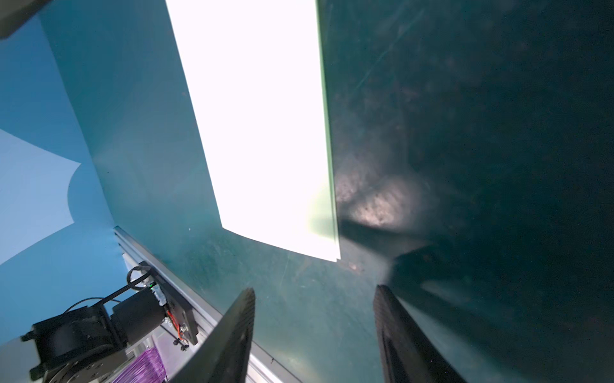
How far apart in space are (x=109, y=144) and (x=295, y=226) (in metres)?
0.392

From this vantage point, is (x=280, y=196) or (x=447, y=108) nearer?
(x=447, y=108)

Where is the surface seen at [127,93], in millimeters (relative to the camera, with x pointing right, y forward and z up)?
(-199, 235, 87)

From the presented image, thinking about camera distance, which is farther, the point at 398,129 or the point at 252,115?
the point at 252,115

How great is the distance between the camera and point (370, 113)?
0.084 meters

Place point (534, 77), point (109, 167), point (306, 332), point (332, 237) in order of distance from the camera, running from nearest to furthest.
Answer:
point (534, 77) < point (332, 237) < point (306, 332) < point (109, 167)

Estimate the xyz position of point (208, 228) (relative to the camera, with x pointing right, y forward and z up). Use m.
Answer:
(-0.094, 0.202, -0.045)

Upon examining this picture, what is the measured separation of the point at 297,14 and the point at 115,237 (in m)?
0.700

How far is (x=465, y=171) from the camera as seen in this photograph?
0.071 metres

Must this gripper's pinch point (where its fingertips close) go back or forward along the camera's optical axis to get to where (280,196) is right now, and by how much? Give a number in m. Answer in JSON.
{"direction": "forward", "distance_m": 0.034}

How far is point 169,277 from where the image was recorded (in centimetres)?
33.8

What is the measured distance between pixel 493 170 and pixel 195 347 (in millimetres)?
444

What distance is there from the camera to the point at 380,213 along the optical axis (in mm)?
93

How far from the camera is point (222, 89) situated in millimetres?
135

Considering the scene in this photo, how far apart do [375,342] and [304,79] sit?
0.131 meters

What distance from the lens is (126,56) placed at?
211mm

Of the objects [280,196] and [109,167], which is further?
[109,167]

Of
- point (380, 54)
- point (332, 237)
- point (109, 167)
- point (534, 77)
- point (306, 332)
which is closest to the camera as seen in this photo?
point (534, 77)

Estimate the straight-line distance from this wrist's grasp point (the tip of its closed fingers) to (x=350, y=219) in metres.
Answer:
0.039

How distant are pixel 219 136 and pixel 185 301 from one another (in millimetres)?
283

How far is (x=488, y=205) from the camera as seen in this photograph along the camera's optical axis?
0.069m

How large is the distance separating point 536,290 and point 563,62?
2.46 inches

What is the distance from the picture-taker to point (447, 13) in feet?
0.206

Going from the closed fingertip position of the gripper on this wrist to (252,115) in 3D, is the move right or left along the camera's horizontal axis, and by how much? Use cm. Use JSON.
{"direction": "left", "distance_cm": 3.2}

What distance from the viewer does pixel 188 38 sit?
14.1 cm

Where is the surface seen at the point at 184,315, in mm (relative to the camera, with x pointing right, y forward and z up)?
(-180, 309, -186)

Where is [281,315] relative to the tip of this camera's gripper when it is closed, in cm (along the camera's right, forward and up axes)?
(-2.0, 7.1, -4.9)
